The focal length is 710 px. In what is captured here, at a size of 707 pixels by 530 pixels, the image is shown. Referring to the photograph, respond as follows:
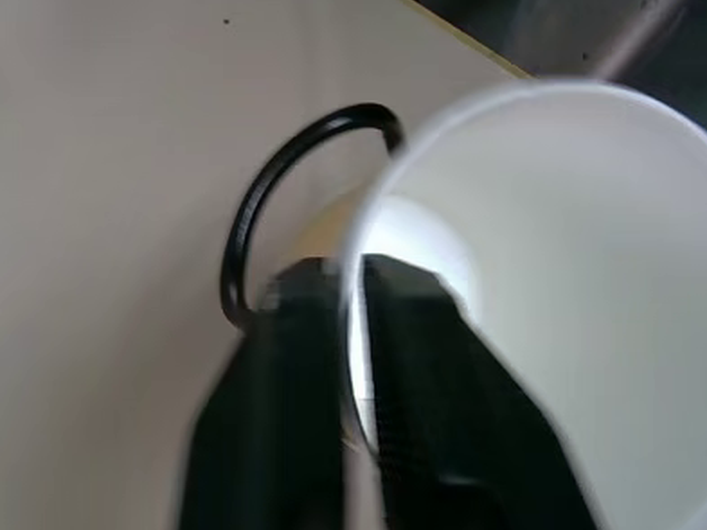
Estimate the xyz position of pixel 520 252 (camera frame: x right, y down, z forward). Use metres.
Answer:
(0.032, -0.003, 0.141)

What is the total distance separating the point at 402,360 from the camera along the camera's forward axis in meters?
0.073

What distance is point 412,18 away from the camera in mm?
305

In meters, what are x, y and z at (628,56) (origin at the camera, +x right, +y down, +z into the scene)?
(0.160, -0.123, 0.428)

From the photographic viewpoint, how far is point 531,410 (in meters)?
0.070

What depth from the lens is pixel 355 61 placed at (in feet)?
0.997

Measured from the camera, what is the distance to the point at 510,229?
0.139m

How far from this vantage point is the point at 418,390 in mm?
70

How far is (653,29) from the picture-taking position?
0.409 metres

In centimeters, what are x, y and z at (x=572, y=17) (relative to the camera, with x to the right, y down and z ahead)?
(13.5, -15.4, 44.8)

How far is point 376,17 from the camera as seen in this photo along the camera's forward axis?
30.7 cm

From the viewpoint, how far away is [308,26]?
31.0cm
